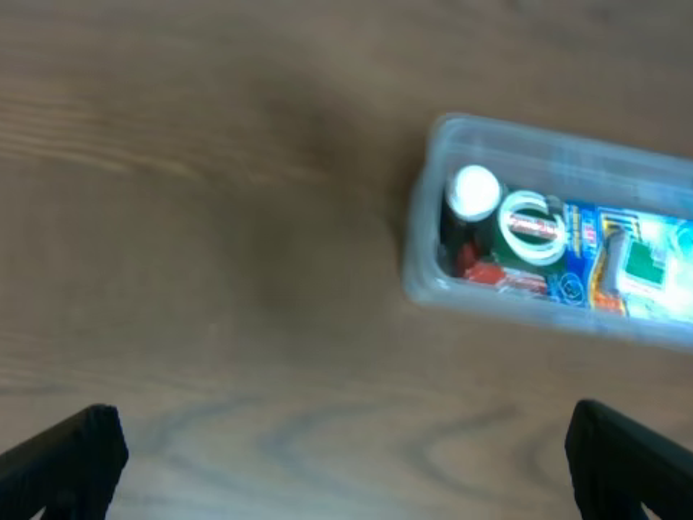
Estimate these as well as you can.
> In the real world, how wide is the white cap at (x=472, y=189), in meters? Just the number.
0.035
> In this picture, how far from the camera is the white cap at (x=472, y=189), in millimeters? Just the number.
312
